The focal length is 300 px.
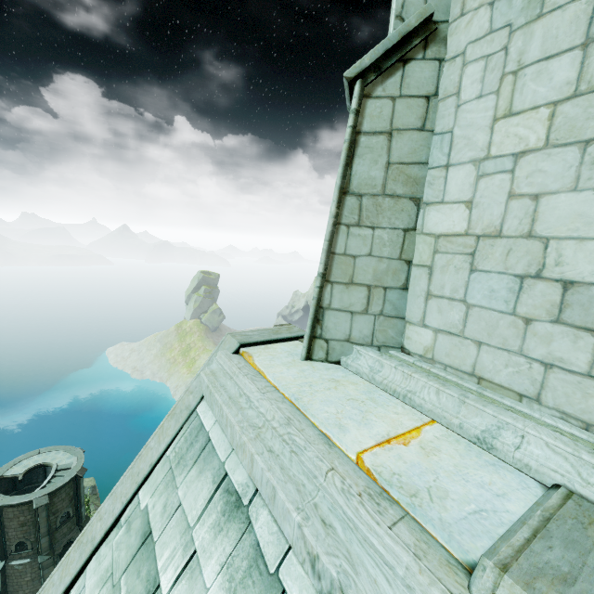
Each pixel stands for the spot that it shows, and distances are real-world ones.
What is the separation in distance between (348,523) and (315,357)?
219cm

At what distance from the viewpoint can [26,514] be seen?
2441 cm

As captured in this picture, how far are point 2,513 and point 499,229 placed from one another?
1493 inches

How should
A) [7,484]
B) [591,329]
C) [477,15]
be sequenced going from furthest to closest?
[7,484], [477,15], [591,329]

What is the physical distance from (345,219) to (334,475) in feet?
8.91

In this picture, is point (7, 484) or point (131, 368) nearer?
point (7, 484)

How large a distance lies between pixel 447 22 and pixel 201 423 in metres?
5.36

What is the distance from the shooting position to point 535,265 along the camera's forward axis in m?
2.54

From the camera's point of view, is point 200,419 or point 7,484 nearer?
point 200,419

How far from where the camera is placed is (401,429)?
8.75ft

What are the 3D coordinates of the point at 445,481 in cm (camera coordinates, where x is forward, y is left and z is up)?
(210, -105, -130)

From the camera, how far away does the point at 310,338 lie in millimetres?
3953

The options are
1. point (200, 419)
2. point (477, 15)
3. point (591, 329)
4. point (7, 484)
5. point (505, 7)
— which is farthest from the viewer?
point (7, 484)

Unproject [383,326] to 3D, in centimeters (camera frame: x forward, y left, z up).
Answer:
(377, -110, -37)

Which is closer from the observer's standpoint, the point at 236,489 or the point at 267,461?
the point at 267,461

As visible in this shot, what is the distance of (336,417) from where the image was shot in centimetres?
278

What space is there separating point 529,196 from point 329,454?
2.77 meters

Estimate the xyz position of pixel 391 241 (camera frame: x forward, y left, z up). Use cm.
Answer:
(358, -113, 66)

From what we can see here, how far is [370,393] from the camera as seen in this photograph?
329cm

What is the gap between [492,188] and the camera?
111 inches

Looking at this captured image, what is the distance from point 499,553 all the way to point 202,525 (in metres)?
2.55

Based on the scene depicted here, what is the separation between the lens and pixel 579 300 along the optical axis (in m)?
2.32

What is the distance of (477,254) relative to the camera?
2949 millimetres
